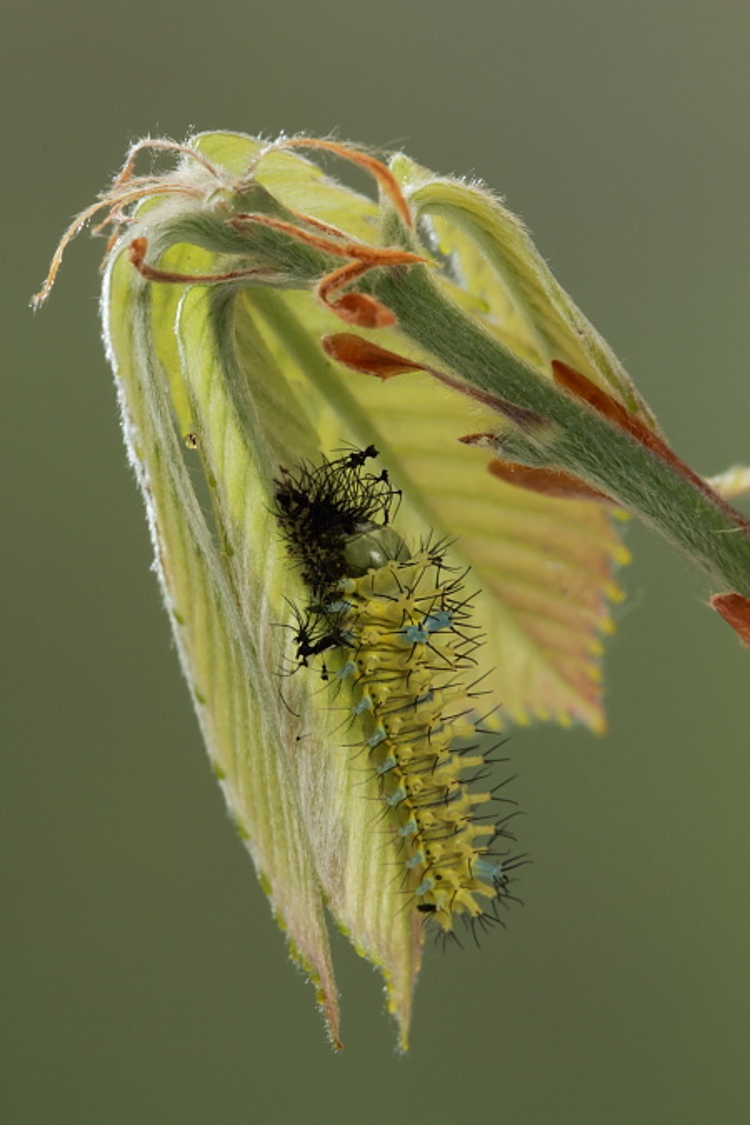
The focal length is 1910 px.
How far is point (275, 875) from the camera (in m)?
0.07
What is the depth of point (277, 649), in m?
0.07
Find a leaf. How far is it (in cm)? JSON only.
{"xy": [297, 414], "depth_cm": 7.1}
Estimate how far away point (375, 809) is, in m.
0.07
